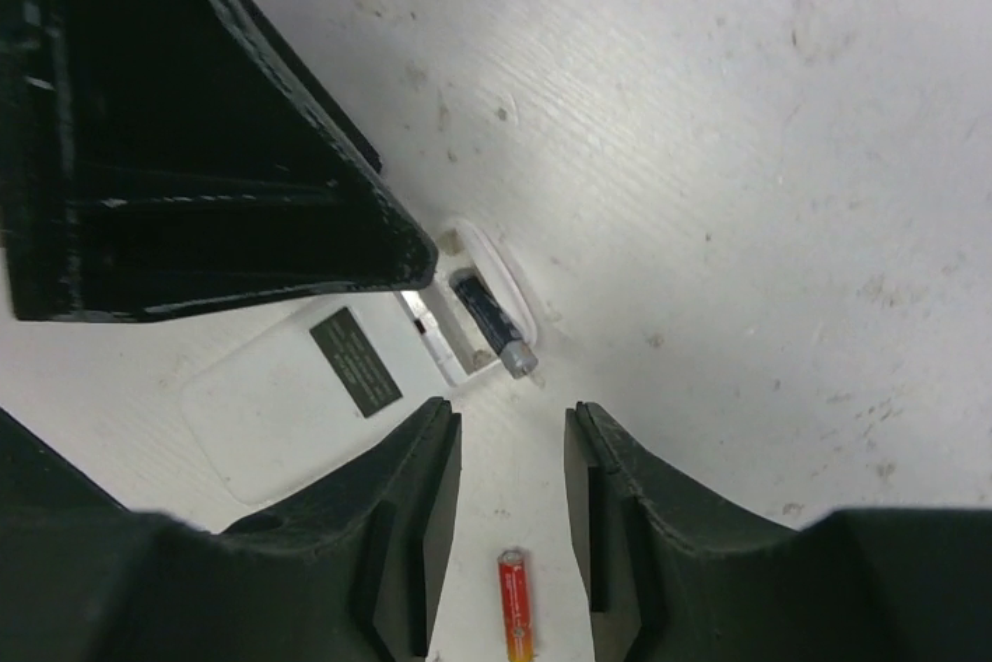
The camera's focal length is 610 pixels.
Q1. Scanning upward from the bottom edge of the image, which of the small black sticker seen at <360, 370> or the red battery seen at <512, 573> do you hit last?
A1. The small black sticker

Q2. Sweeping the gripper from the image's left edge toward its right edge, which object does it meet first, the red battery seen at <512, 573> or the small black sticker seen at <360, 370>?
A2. The small black sticker

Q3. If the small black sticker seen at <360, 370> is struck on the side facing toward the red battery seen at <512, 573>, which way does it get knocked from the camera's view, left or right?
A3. Left

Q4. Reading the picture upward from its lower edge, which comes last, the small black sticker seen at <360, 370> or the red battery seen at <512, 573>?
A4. The small black sticker

